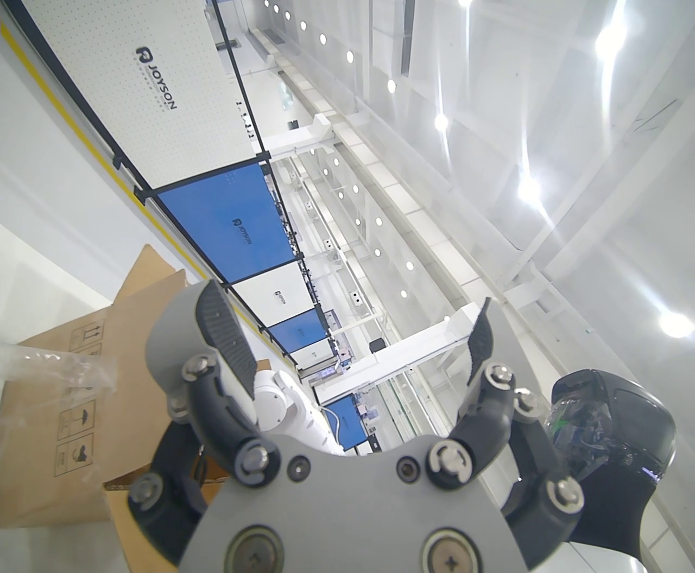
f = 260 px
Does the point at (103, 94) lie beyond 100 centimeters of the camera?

yes

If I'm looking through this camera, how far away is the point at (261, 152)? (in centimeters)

231.4 centimeters

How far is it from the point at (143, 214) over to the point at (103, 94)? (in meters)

0.856 meters

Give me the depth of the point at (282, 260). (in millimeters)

3454 millimeters

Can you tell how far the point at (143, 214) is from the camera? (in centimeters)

208.5 centimeters

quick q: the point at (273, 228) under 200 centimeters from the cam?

no

